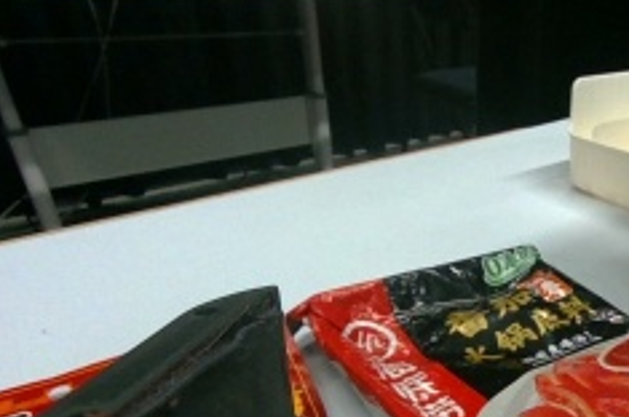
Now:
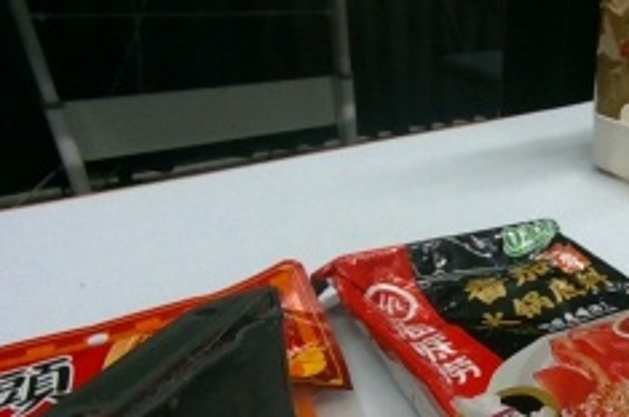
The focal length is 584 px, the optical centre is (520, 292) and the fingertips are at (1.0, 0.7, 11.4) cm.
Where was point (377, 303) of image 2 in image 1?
[355, 342]
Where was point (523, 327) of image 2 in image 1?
[506, 362]
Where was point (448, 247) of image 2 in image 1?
[426, 279]
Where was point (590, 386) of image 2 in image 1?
out of view
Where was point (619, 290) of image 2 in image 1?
[603, 318]
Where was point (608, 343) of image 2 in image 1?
[594, 377]
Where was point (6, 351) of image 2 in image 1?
out of view
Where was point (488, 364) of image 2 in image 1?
[472, 405]
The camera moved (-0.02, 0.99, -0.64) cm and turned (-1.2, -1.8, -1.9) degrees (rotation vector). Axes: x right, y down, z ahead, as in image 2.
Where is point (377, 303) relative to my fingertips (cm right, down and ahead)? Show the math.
Same point in image 1: (355, 342)
Lens distortion: small
Without the rotation = (355, 342) rotated by (1.2, 1.8, 1.9) degrees = (374, 324)
Shift in y = 324 - 303 = 21 px
Pixels from centre = 324 - 292 = 32 px
Depth = (focal length × move down - pixels from centre × move ahead) / shift = (584 × 0.99 - 32 × (-0.64)) / 21 = (578.16 - (-20.48)) / 21 = 598.64 / 21 = 28.5 cm
Right of the camera = (x - centre x) × depth / focal length = (377 - 520) × 28.5 / 584 = -7.0 cm
Down from the camera = (y - centre y) × depth / focal length = (303 - 292) × 28.5 / 584 = 0.5 cm
Offset = (right, down, depth) - fingertips = (-7.0, 0.5, 28.5) - (1.0, 0.7, 11.4) = (-8.0, -0.2, 17.1) cm
Between the fingers? no
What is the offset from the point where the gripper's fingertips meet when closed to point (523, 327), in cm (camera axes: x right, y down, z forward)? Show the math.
Same point in image 1: (506, 362)
Lens distortion: small
Without the rotation = (506, 362) rotated by (1.2, 1.8, 1.9) degrees = (522, 349)
Shift in y = 349 - 327 = 22 px
Pixels from centre = 349 - 292 = 57 px
Depth = (focal length × move down - pixels from centre × move ahead) / shift = (584 × 0.99 - 57 × (-0.64)) / 22 = (578.16 - (-36.48)) / 22 = 614.64 / 22 = 27.9 cm
Right of the camera = (x - centre x) × depth / focal length = (523 - 520) × 27.9 / 584 = 0.1 cm
Down from the camera = (y - centre y) × depth / focal length = (327 - 292) × 27.9 / 584 = 1.7 cm
Offset = (right, down, depth) - fingertips = (0.1, 1.7, 27.9) - (1.0, 0.7, 11.4) = (-0.9, 1.0, 16.5) cm
Between the fingers? no
